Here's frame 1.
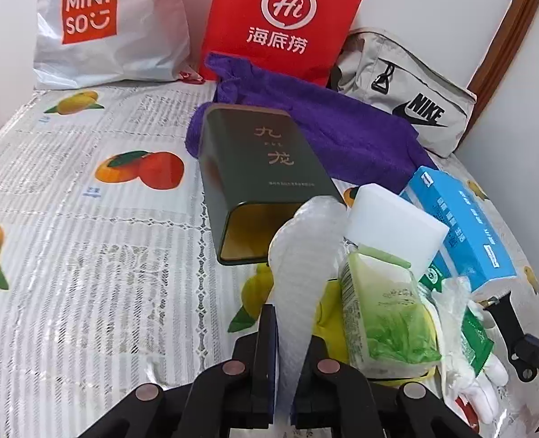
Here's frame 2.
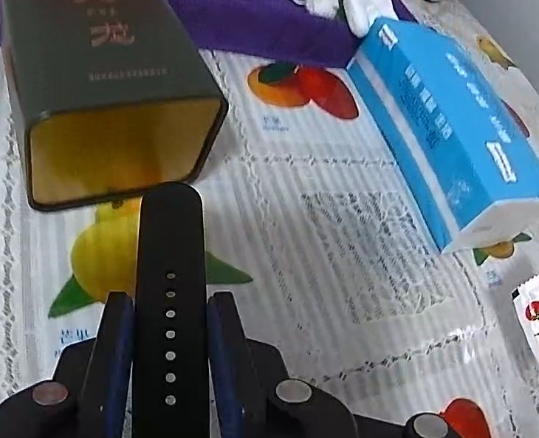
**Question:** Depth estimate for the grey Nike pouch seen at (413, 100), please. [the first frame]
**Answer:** 44.0 cm

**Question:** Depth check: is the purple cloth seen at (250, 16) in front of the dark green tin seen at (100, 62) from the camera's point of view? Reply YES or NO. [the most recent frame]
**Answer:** NO

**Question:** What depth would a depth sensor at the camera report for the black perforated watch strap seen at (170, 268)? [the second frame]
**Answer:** 13.0 cm

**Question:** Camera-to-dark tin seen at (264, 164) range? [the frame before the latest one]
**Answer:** 17.5 cm

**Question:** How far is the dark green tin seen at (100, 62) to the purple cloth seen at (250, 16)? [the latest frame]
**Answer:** 14.7 cm

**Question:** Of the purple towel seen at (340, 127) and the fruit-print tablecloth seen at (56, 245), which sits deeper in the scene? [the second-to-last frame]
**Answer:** the purple towel

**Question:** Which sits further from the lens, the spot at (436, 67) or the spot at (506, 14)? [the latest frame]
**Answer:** the spot at (506, 14)

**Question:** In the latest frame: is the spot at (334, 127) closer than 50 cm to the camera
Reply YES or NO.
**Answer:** YES

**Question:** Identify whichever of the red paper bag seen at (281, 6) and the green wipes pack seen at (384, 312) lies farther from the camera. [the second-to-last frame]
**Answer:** the red paper bag

